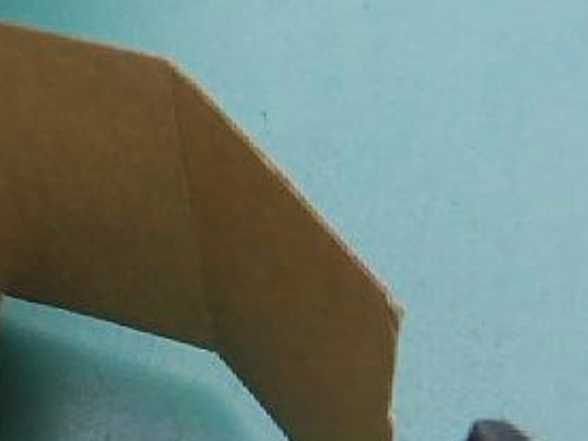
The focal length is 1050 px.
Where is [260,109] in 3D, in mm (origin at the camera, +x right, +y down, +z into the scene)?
(-17, -57, 540)

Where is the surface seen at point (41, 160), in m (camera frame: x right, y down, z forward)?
(-0.091, -0.022, 0.373)

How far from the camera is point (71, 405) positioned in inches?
18.37

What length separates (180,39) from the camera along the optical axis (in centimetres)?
55.6

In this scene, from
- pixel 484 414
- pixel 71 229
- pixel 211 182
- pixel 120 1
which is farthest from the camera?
pixel 120 1

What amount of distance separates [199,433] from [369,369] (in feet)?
0.50

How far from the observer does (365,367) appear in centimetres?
33.9

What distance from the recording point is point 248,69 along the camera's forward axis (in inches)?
21.67

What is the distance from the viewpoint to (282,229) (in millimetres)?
331

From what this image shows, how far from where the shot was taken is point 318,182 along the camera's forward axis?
0.52m

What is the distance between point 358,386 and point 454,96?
9.46 inches

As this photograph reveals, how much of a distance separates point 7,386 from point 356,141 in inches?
8.24

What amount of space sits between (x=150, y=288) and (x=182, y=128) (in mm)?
113

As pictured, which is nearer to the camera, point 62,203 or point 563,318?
point 62,203

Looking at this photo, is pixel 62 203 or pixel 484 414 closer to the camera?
pixel 62 203

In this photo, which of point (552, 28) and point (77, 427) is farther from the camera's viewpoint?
point (552, 28)

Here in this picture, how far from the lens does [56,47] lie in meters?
0.32

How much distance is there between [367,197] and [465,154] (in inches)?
2.18

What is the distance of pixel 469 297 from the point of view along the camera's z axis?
0.50m

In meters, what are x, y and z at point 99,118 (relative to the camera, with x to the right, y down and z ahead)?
(-0.065, -0.034, 0.345)

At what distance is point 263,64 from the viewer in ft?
1.81

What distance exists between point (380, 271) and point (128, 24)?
19.0 centimetres

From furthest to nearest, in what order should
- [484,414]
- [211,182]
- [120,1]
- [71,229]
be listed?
[120,1], [484,414], [71,229], [211,182]
